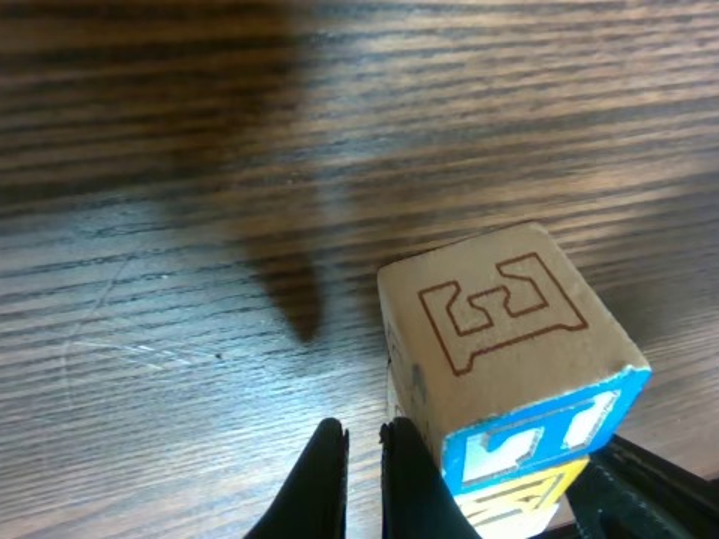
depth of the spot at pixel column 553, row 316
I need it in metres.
About 0.071 m.
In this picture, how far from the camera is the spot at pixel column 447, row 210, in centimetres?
The depth is 7.6 cm.
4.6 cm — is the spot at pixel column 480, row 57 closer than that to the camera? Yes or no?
No.
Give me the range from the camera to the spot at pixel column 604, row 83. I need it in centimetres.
Close to 6.6 cm.
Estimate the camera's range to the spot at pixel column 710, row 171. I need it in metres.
Maybe 0.086 m.
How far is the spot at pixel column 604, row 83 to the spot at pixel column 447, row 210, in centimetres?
Best guess: 2.8 cm.
